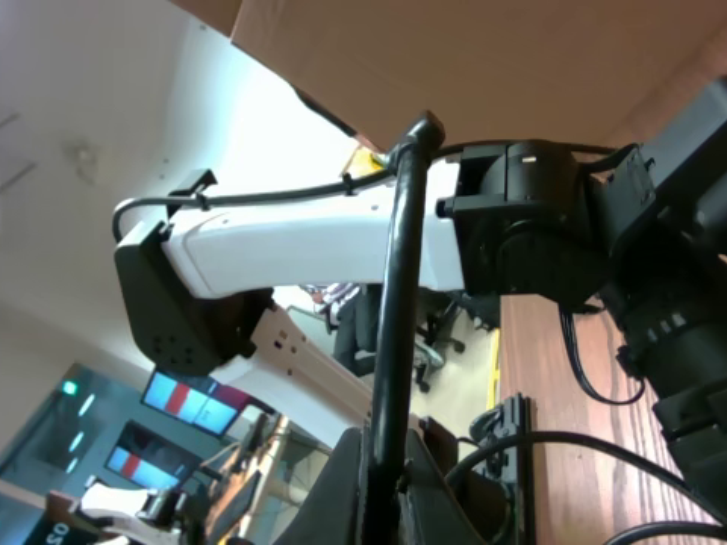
the spot at (43,227) depth from viewpoint: 11.2 feet
nearer of the spot at (73,444) and the spot at (44,209): the spot at (44,209)
the spot at (218,208) distance from viewpoint: 1.0 feet
the spot at (174,448) vs the spot at (244,412) nearer camera: the spot at (244,412)
